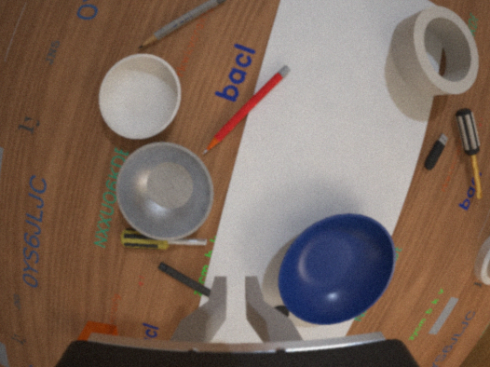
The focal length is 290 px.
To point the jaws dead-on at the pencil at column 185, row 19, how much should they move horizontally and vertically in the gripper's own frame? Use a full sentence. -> In its own frame, the gripper should go toward the pencil at column 185, row 19 by 5.1 cm left and 20.4 cm up.
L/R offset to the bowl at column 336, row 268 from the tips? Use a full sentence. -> The left/right displacement of the bowl at column 336, row 268 relative to the tool tip is 12.3 cm right.
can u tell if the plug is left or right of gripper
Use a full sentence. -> The side of the gripper that the plug is on is the right.
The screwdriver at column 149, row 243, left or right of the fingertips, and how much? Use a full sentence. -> The arm's lateral step to align the jaws with the screwdriver at column 149, row 243 is 9.4 cm left.
